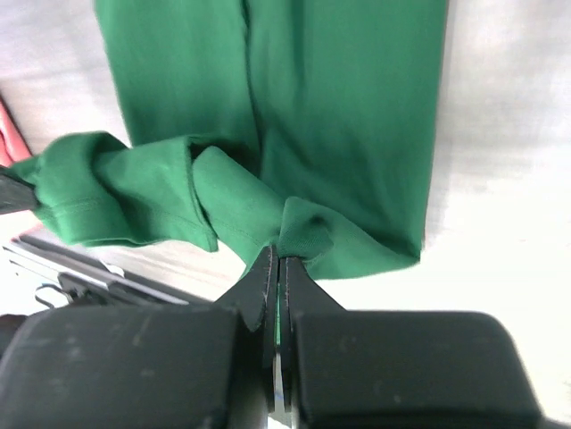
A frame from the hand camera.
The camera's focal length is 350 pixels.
<question>Estimate, in the real 3D scene, the distance from the point at (311,353) to the point at (121,272). In cm, please.</question>
<answer>Approx. 45.8 centimeters.</answer>
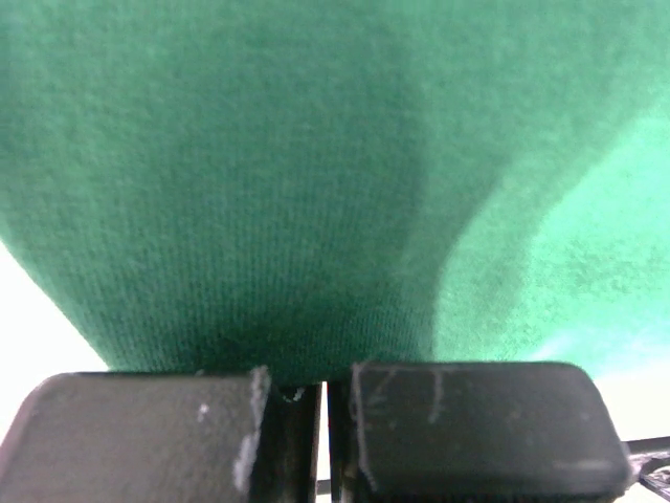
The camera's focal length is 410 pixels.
<question>Estimate, in the real 3D scene, the distance from the point at (194,59) to the point at (500,35). In cm, please.</question>
<answer>Approx. 5.5 centimeters.</answer>
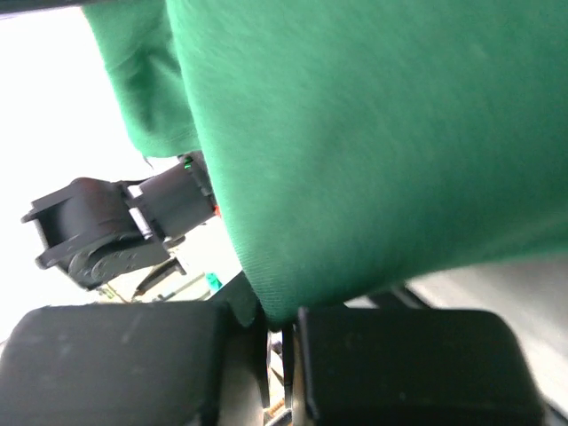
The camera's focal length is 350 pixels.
<question>Estimate, in the real 3D scene, the distance from the point at (150,215) to the point at (268,20). In cm, please.</question>
<answer>Approx. 27.0 centimeters.</answer>
